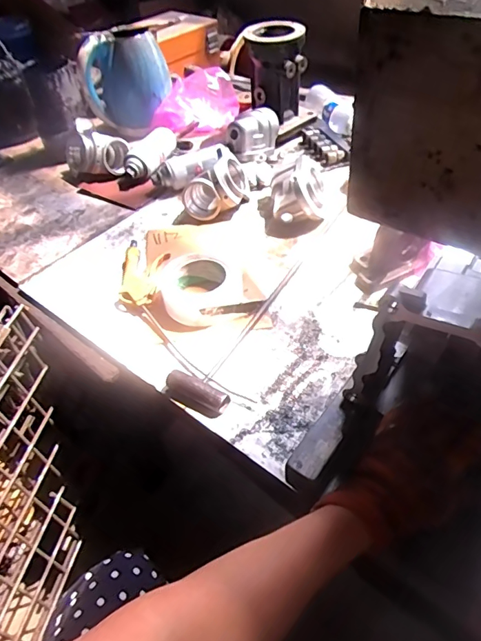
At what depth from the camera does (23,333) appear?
2.357 feet

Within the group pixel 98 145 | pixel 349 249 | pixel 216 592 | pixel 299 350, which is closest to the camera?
pixel 216 592

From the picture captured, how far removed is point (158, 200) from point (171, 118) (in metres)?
0.280

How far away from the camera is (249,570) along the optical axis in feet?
1.116

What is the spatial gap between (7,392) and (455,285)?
609mm

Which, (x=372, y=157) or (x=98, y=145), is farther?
(x=98, y=145)

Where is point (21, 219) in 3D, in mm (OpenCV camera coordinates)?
(-428, -198, 924)

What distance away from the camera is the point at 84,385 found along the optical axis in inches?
32.12

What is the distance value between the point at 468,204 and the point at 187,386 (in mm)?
427

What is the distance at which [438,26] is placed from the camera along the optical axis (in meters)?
0.184

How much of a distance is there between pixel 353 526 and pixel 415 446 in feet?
0.289

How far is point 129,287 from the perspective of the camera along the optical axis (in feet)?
2.427

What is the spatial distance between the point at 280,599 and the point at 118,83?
3.714 ft

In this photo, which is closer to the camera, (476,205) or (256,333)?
(476,205)

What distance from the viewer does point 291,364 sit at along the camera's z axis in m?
0.626

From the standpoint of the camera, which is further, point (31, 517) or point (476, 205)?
point (31, 517)

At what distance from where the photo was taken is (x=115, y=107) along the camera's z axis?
3.800 ft

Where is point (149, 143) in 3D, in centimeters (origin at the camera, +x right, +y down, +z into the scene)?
(-19.2, -37.4, 99.2)

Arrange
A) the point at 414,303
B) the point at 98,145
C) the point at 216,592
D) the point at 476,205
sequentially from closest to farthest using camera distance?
the point at 476,205, the point at 216,592, the point at 414,303, the point at 98,145

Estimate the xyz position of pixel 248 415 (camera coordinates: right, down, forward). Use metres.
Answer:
(0.010, 0.116, 0.575)

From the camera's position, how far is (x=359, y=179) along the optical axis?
25.9 centimetres

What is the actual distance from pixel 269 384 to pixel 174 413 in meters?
0.449

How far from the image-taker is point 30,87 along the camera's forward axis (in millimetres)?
1113
